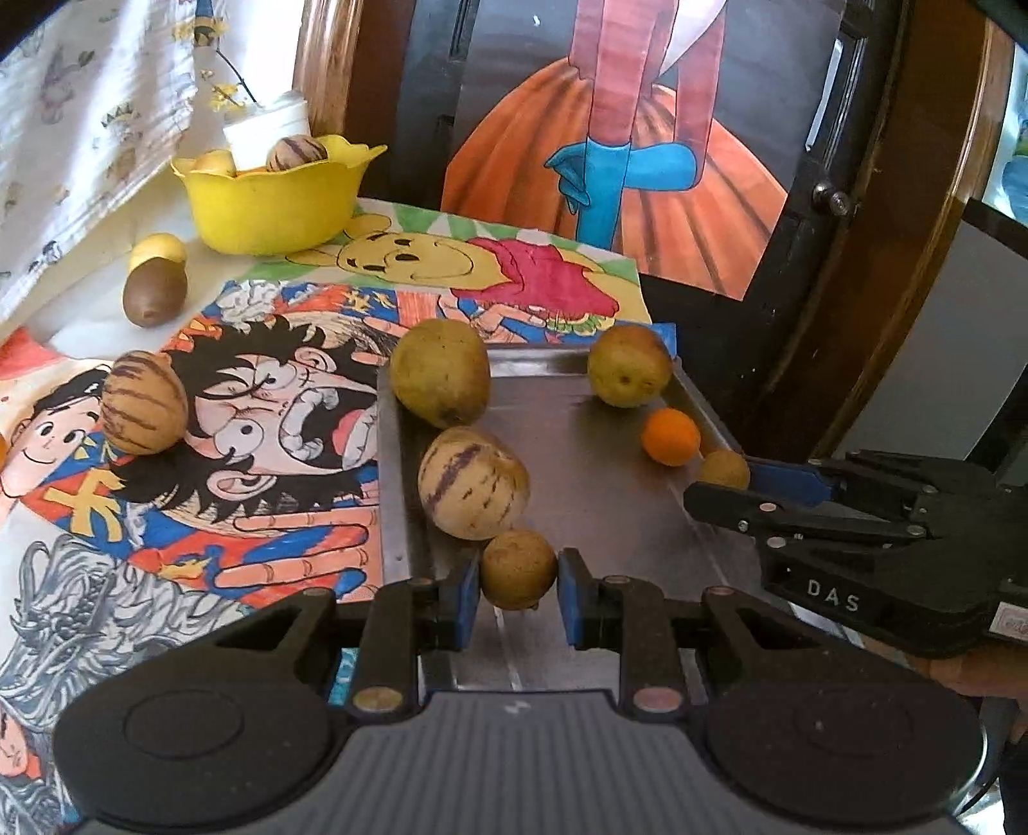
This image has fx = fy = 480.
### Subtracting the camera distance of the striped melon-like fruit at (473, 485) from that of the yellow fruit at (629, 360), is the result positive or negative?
Positive.

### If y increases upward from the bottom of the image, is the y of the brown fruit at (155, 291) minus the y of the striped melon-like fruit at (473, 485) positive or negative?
Positive.

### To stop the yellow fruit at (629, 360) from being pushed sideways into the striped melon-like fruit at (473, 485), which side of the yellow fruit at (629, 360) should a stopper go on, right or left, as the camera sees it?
Left.

